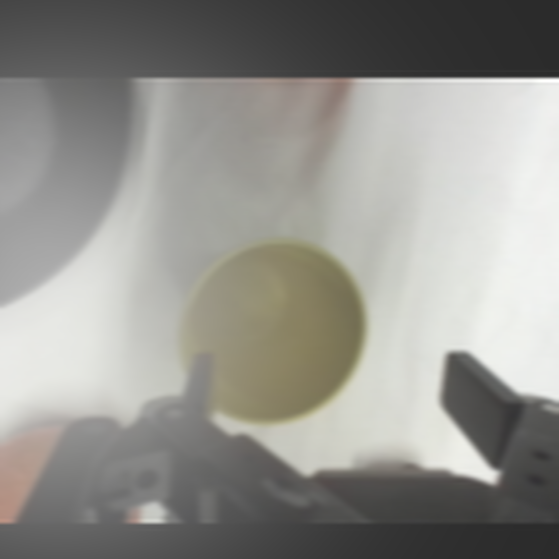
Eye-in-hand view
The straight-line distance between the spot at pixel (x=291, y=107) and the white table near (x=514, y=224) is 164 millimetres.
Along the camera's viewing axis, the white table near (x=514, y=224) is 289 millimetres out.
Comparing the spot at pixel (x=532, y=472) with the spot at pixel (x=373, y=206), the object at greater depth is the spot at pixel (x=373, y=206).
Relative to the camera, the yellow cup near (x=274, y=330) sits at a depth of 250 millimetres.
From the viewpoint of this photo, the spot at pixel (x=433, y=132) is 267 millimetres away.
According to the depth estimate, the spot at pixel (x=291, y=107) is 244 millimetres from the camera.
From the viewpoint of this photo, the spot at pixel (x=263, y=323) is 250 millimetres away.
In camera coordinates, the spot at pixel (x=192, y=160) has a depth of 233 millimetres.
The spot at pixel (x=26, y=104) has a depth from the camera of 208 millimetres.
